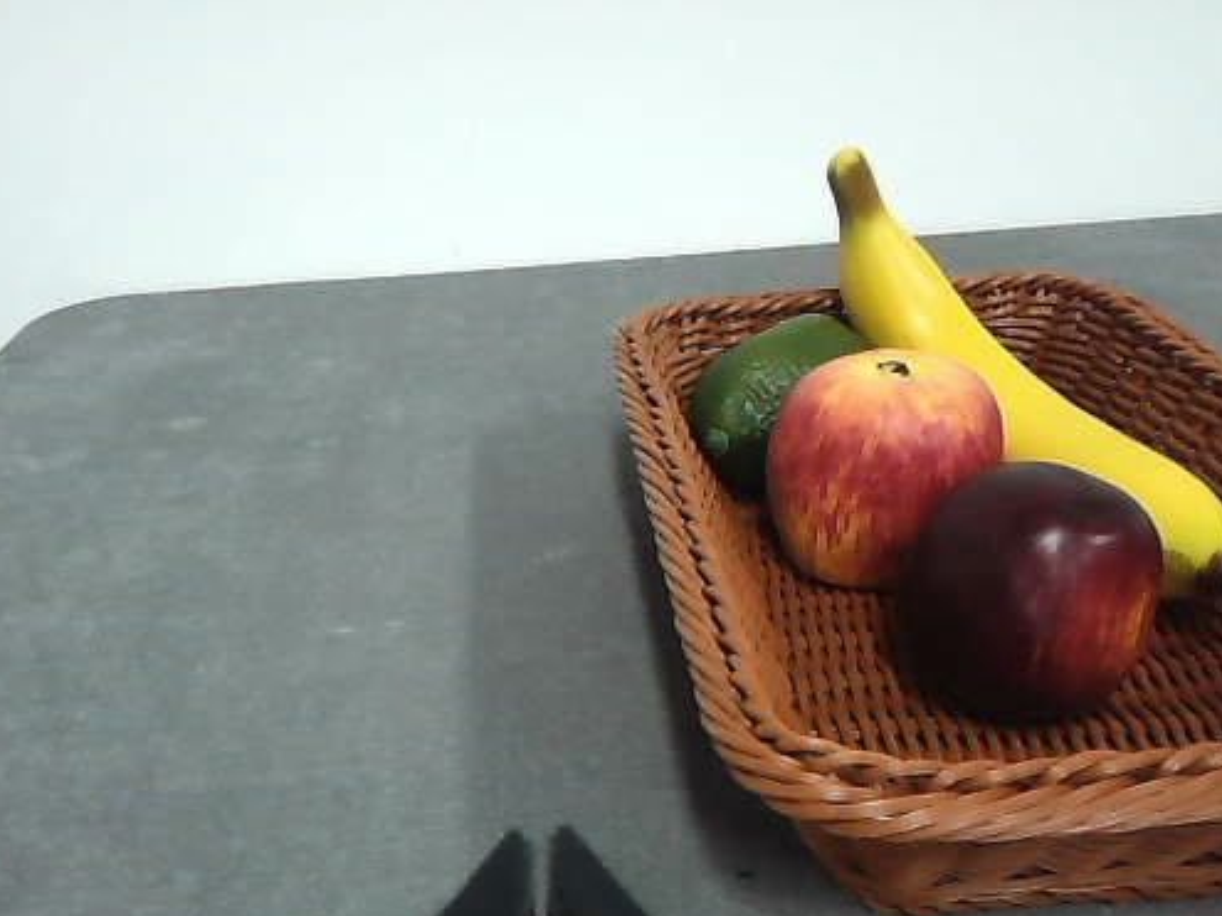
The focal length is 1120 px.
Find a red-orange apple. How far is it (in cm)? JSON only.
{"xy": [880, 460], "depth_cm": 31.9}
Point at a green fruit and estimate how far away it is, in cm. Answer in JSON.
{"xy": [759, 393], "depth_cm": 38.3}
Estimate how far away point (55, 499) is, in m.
0.464
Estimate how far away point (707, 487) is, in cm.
35.7
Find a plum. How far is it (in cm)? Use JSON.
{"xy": [1030, 586], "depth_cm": 26.8}
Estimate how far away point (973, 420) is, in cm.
32.2
